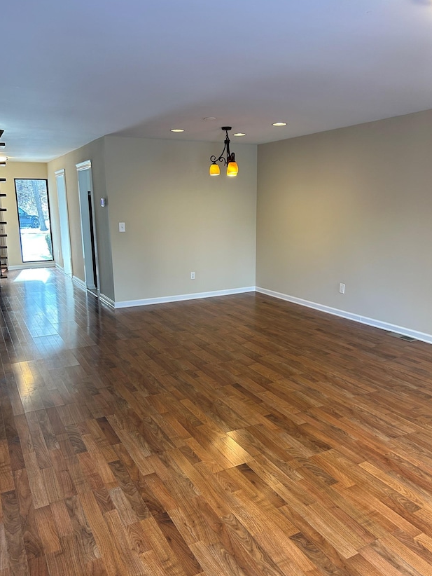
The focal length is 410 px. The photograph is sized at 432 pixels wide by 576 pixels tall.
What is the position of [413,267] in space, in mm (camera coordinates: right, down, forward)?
(2191, -228, 4587)

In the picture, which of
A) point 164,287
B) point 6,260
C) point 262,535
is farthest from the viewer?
point 6,260

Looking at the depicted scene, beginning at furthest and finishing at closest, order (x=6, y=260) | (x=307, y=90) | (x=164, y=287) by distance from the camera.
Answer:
(x=6, y=260) → (x=164, y=287) → (x=307, y=90)

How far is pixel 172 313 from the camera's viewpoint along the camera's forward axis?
588 cm

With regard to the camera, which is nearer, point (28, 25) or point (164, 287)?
point (28, 25)

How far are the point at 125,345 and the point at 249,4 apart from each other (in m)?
3.46

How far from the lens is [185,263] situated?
21.6ft

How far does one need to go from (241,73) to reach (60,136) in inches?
149

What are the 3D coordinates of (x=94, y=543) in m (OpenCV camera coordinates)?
(-0.56, 1.18, 1.90)

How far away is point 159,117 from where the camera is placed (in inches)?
173

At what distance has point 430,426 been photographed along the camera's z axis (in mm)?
2872

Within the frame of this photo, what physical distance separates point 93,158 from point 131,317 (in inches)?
101

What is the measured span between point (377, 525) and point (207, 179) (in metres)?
5.43

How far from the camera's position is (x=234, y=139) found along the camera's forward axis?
6118 mm

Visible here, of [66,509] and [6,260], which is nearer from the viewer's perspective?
[66,509]

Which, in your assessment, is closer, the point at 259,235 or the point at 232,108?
the point at 232,108

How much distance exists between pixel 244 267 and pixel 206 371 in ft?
11.7

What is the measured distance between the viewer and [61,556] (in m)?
1.83

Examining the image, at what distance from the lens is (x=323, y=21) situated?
212cm

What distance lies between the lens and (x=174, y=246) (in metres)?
6.44

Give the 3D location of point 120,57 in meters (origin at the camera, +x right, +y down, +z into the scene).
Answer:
(-0.59, -1.44, 2.60)

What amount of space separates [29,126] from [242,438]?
448cm

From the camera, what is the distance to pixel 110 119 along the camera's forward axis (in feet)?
14.8
